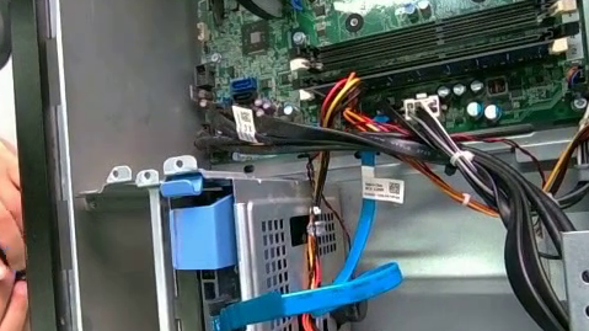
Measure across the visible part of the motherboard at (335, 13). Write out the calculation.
True span ≈ 24.7 cm
Opposite edges: (198, 13), (581, 13)
Span in pixels = 581 − 198 = 383 px
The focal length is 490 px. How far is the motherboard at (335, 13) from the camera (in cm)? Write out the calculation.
Depth = focal length × true span ÷ span in pixels = 490 × 24.7 ÷ 383 = 31.6 cm
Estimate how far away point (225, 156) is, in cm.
35.4
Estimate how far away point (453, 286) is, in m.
0.305
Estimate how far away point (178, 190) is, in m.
0.203
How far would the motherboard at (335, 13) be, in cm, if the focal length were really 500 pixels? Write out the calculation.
Depth = focal length × true span ÷ span in pixels = 500 × 24.7 ÷ 383 = 32.2 cm
